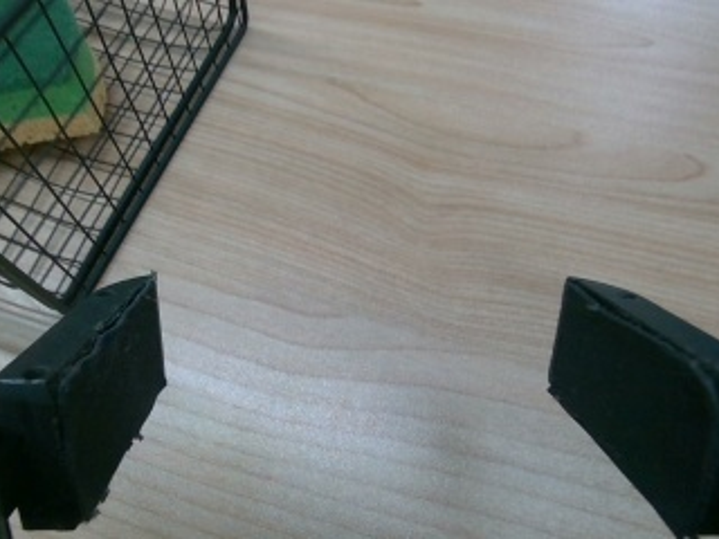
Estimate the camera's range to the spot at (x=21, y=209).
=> Around 6.3in.
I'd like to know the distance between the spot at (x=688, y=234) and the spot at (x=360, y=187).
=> Roughly 4.3in in a straight line.
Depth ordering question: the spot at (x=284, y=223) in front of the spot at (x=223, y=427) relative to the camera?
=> no
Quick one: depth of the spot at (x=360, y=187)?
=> Looks like 6.8in.
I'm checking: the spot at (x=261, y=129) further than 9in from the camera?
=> no
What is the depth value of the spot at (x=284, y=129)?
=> The spot at (x=284, y=129) sits about 7.2in away.
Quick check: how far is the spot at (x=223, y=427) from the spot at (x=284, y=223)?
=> I'd say 2.7in.
